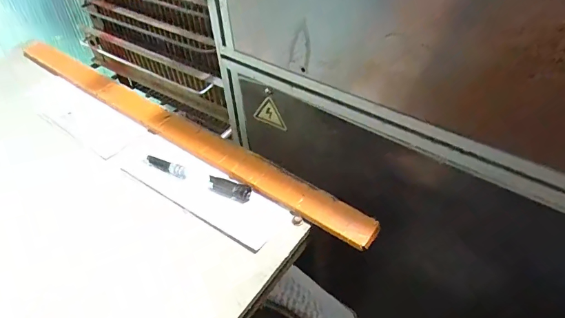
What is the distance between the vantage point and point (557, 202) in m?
0.325

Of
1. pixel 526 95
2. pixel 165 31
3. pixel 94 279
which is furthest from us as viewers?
pixel 165 31

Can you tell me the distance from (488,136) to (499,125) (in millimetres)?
29

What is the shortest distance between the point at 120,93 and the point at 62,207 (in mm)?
191

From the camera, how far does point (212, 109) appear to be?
0.737 meters

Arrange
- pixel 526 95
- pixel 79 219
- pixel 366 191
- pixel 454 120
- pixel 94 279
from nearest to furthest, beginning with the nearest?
pixel 526 95
pixel 94 279
pixel 79 219
pixel 454 120
pixel 366 191

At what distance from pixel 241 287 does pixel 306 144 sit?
20.4 centimetres

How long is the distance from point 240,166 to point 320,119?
104 mm

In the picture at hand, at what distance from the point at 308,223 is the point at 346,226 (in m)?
0.039

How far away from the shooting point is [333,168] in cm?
50.0

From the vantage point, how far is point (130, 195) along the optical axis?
0.440m

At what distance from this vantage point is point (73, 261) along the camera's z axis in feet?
1.275

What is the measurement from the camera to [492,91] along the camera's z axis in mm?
384

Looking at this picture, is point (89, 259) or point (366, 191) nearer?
point (89, 259)

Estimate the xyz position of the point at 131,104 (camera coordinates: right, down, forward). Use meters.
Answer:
(-0.204, -0.073, 0.536)

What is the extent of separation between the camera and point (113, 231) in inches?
16.27

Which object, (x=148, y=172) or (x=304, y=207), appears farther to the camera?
(x=148, y=172)

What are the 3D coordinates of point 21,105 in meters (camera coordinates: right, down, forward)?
(-0.428, -0.088, 0.653)

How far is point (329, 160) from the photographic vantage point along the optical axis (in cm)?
49.3

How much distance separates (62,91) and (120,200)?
349 millimetres

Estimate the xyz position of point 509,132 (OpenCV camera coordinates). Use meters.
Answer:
(0.225, -0.026, 0.394)

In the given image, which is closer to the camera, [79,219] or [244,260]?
[244,260]

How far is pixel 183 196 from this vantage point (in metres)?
0.428
